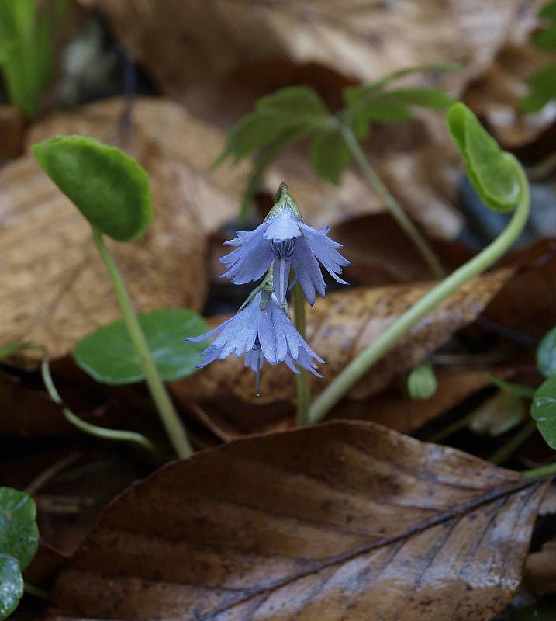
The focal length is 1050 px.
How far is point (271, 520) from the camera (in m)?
0.143
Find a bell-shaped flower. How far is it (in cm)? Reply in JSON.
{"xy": [260, 336], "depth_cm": 12.8}
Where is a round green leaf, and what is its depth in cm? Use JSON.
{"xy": [160, 339], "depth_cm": 16.2}
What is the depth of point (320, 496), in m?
0.144
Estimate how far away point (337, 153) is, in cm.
20.8
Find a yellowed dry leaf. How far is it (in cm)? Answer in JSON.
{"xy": [352, 336], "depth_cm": 16.9}
